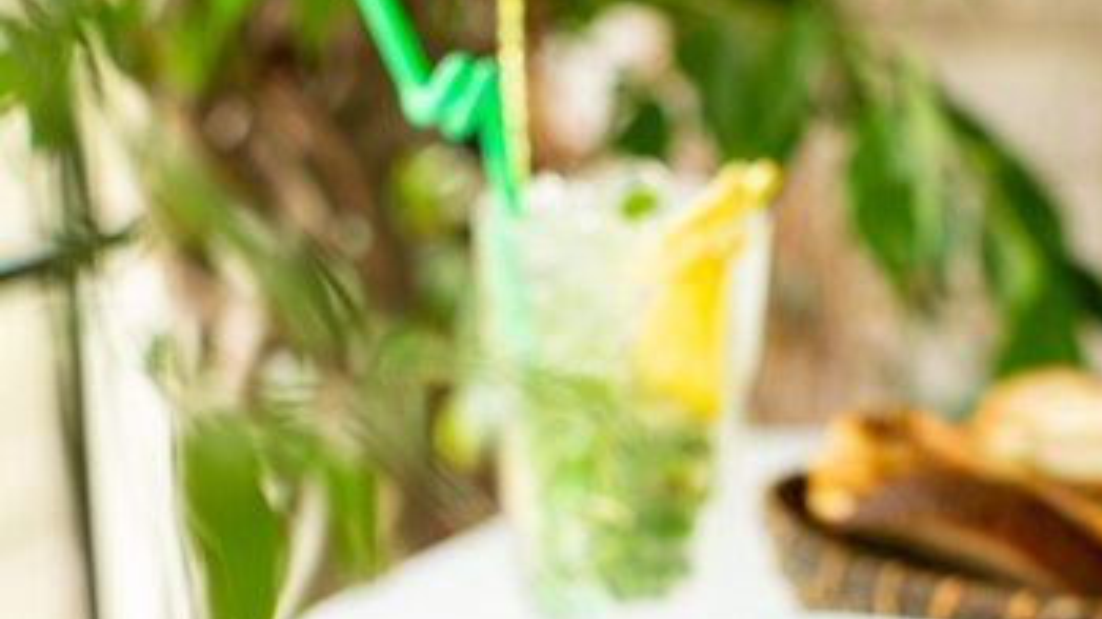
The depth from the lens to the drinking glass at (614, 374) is 106.5 centimetres.
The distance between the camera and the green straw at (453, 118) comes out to 102.4 centimetres.
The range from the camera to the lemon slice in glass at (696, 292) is 105.8 centimetres.
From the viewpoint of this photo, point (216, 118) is 141.0 centimetres away.
